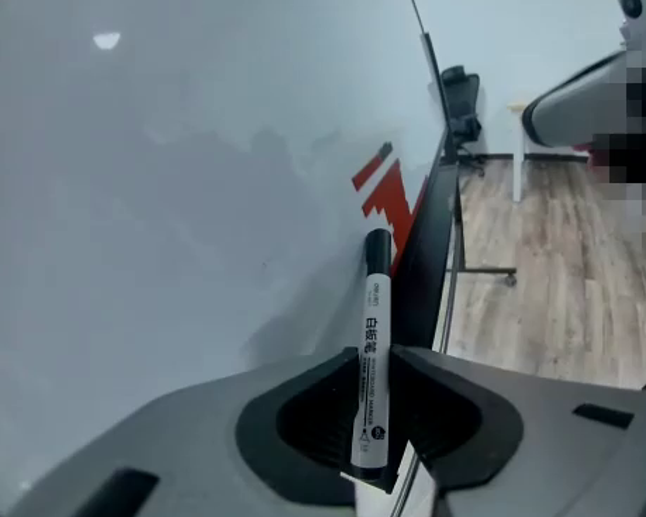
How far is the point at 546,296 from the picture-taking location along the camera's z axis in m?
0.725

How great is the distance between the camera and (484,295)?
0.934 m

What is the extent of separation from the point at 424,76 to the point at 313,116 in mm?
471

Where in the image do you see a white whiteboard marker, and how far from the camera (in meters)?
[373, 306], 0.116 meters

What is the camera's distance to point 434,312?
0.531 feet

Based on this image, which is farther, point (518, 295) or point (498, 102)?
point (498, 102)

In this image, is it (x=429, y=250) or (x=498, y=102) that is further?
(x=498, y=102)

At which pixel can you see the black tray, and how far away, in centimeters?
(434,221), 24.2 centimeters

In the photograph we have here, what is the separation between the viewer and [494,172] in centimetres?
157.8

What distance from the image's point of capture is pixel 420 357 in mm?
85

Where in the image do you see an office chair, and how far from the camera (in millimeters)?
(462, 109), 1428 millimeters

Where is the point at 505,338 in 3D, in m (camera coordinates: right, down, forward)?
(0.830, 0.400, 0.740)

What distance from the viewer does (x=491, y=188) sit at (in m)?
1.458

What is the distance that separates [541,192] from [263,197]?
7.096 ft

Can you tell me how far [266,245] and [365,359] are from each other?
0.075 metres

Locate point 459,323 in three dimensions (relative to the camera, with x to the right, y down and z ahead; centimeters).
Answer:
(67.2, 34.2, 91.3)

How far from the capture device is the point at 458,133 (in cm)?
156.4

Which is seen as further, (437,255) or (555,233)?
(555,233)

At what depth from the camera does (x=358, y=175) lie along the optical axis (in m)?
0.143

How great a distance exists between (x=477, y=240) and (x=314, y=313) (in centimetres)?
150.3
